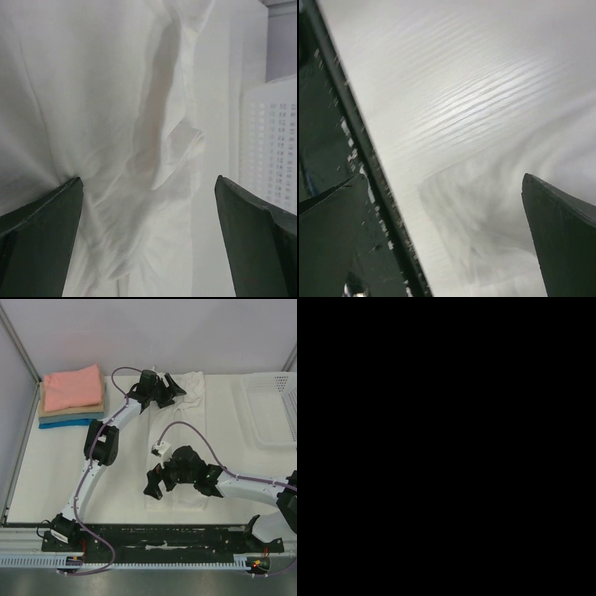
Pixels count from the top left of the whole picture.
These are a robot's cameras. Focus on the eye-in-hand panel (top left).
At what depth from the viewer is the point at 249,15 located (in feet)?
1.248

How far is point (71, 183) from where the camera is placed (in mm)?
130

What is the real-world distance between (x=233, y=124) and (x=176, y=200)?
181 mm

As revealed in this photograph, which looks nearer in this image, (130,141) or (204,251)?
(130,141)

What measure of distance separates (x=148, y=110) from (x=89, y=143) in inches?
2.18

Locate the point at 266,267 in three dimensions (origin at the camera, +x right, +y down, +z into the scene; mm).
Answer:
(37, 37, 82)

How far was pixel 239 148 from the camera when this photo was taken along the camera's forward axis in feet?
1.299

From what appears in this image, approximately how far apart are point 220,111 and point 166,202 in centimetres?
15.1

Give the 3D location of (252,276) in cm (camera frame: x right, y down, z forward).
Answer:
(3.7, 4.6, 9.4)

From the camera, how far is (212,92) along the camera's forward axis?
292mm

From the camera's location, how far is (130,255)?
182 millimetres

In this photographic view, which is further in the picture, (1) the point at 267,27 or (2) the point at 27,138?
(1) the point at 267,27

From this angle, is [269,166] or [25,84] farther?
[269,166]

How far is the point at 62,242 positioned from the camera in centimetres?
11.5

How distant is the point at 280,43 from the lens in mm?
495

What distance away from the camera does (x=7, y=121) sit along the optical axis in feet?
0.371

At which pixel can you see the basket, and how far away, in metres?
(281, 149), 0.360 metres

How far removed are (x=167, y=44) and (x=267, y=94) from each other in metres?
0.218
